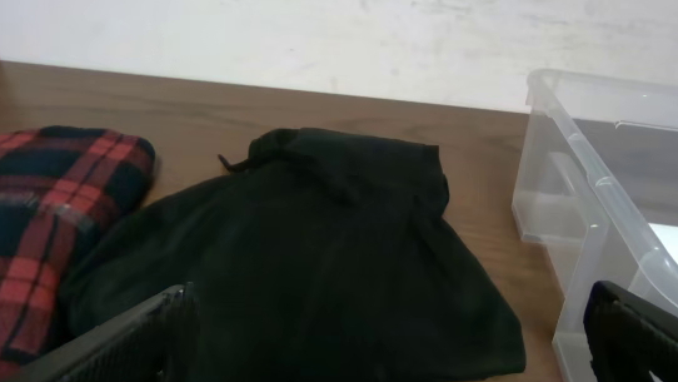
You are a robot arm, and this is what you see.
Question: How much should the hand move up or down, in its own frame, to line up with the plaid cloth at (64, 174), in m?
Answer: 0.08 down

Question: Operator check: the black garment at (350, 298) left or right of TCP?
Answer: left

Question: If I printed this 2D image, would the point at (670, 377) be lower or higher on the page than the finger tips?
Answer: Lower

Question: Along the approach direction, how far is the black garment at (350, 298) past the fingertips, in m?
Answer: 0.12

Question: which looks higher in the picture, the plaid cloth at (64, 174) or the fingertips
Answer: The plaid cloth at (64, 174)

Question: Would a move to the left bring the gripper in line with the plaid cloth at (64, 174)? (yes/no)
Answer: Yes

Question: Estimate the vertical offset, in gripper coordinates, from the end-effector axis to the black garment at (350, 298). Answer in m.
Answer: 0.12 down

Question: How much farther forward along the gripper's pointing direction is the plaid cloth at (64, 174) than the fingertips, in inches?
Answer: 8

